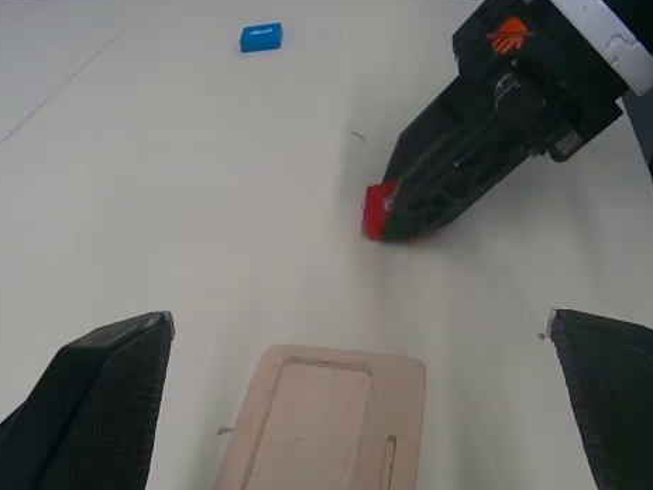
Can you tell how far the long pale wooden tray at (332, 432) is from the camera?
Roughly 17.6 cm.
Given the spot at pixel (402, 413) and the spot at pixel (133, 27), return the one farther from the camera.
The spot at pixel (133, 27).
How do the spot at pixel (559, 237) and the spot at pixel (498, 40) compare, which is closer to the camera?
The spot at pixel (498, 40).
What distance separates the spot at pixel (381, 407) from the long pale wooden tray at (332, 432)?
Roughly 1.9 cm.
